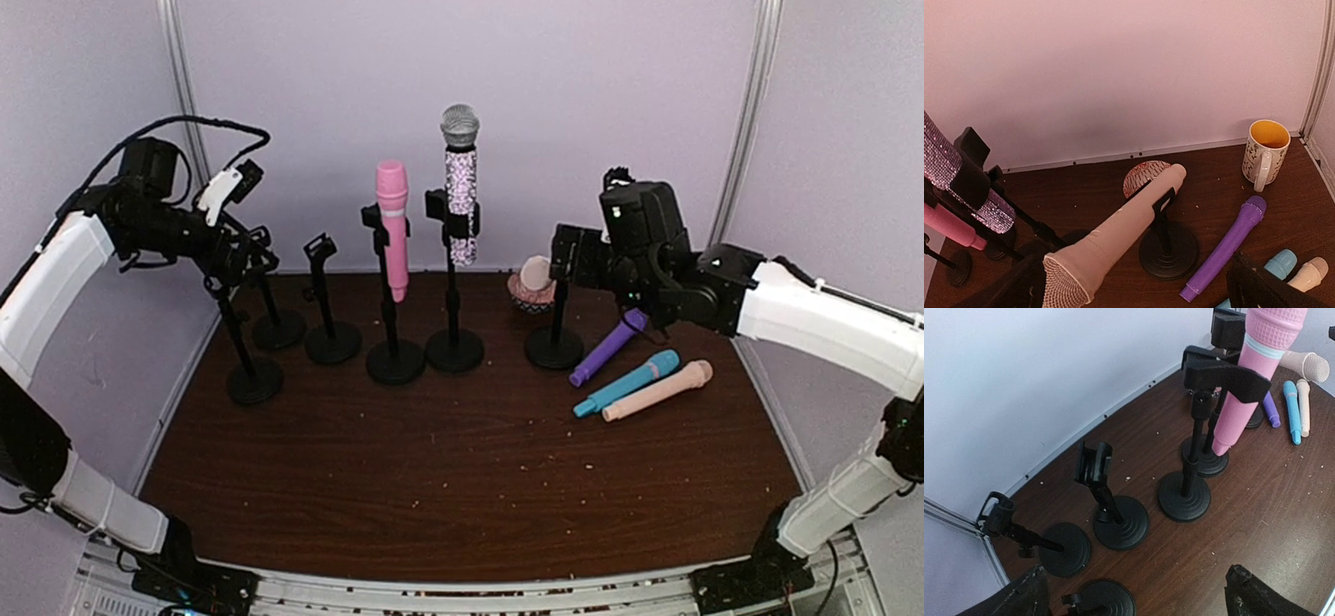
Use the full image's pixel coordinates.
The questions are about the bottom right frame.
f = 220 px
what correction lines the end effector up with the pink microphone at pixel (1238, 418)? horizontal and vertical
Reply in plain English.
Answer:
About 0.105 m right and 0.050 m up.
The pink microphone at pixel (1238, 418): how far in front of the fingers, along the direction the hand points? Reply in plain English.
Answer:
0.146 m from the fingertips.
